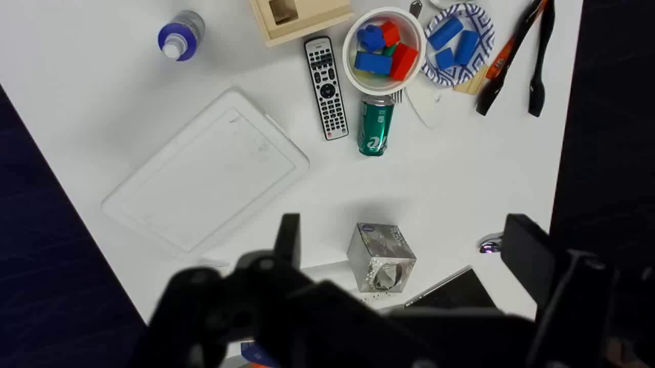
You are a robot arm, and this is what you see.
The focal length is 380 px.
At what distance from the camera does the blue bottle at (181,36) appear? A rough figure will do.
The blue bottle at (181,36) appears at a camera distance of 51 cm.

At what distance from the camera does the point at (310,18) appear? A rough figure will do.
The point at (310,18) appears at a camera distance of 55 cm.

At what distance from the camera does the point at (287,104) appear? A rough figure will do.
The point at (287,104) appears at a camera distance of 75 cm.

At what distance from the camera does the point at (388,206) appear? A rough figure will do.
The point at (388,206) appears at a camera distance of 94 cm.

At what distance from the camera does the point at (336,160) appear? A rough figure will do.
The point at (336,160) appears at a camera distance of 84 cm.

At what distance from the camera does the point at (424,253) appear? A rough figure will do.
The point at (424,253) appears at a camera distance of 105 cm.

